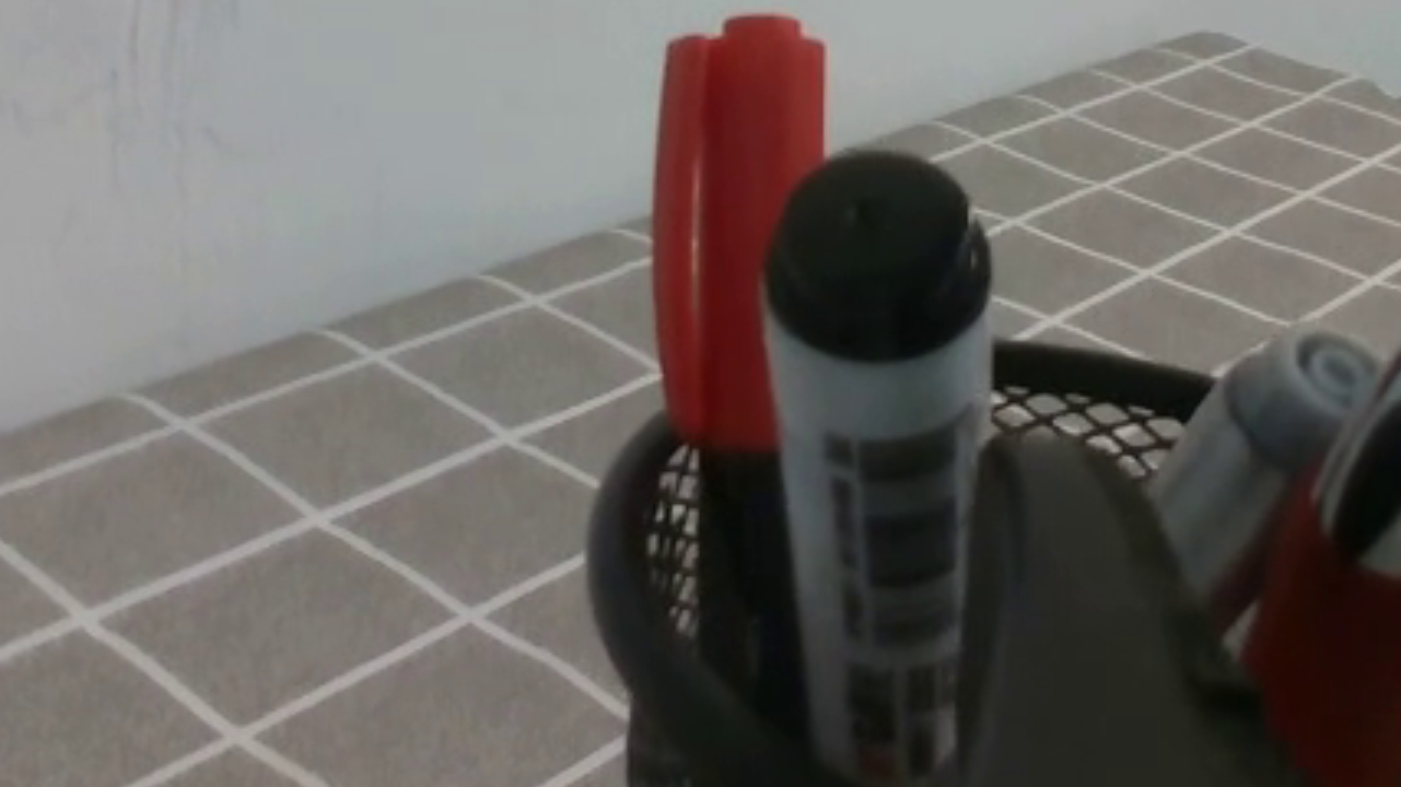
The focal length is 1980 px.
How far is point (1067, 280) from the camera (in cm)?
48.8
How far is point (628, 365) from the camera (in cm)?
41.9
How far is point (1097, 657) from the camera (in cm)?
8.5
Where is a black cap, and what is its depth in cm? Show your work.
Pixel: (877, 267)
Opposite edges: (769, 255), (989, 255)
Apparent span = 989 - 769 = 220 px
Real span ~ 1.4 cm
Distance from the camera = focal length * real span / apparent span = 1980 * 1.4 / 220 = 12.6 cm
